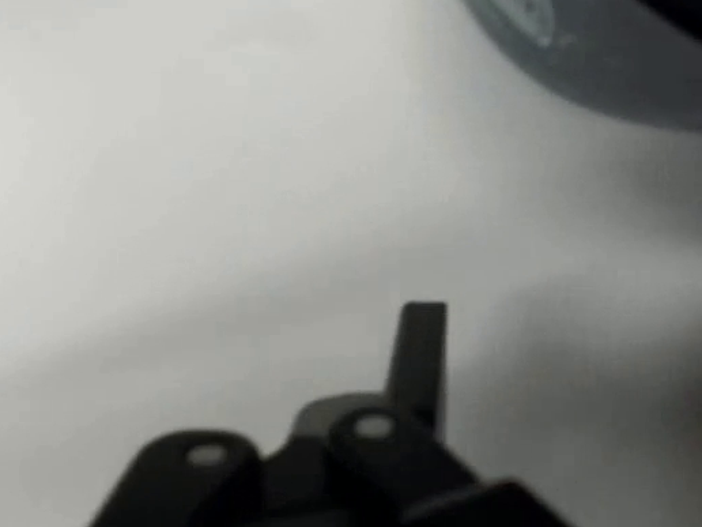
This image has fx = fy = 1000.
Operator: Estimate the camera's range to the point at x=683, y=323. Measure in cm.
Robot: Approximately 19.9 centimetres.
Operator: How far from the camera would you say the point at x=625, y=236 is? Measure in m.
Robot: About 0.199 metres.
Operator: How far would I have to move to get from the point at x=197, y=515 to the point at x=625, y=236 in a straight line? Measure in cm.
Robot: About 12.1 centimetres apart.
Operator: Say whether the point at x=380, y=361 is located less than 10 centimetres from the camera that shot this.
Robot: Nope
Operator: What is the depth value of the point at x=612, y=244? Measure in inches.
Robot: 7.8 inches or so.
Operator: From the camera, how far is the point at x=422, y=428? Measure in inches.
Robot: Maybe 4.7 inches.
